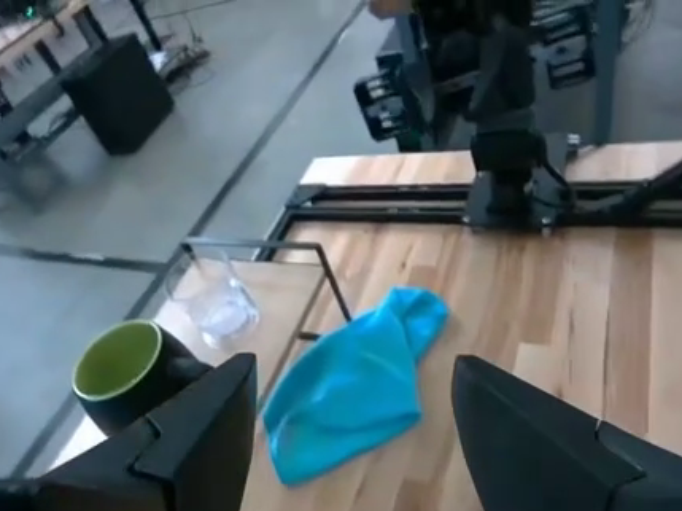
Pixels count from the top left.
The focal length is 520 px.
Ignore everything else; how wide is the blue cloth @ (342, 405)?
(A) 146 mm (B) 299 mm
(A)
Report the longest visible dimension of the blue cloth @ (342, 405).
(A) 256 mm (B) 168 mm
(A)
